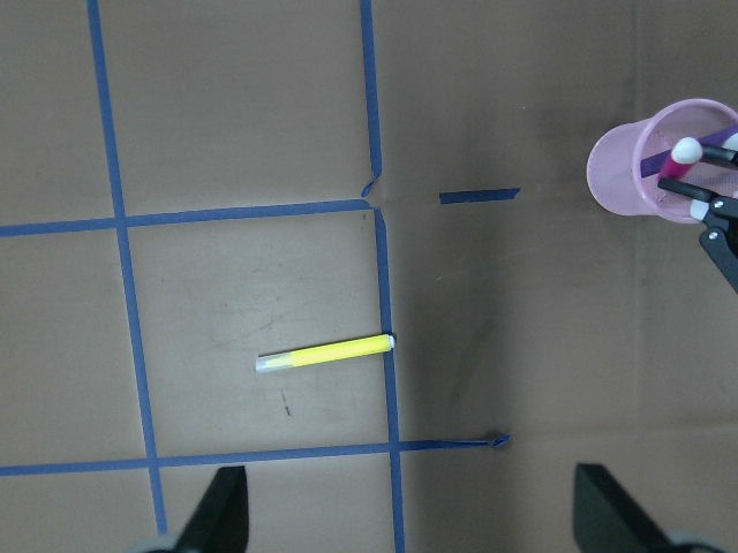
Query: Give the two-axis move, ignoring depth, that centers the gripper on the pink pen at (685, 154). (Unit: centimetres)
Result: Right by 19.0 cm; up by 11.8 cm
Query: Camera-to-pink pen at (685, 154) range (centimetres)?
Result: About 34.4 cm
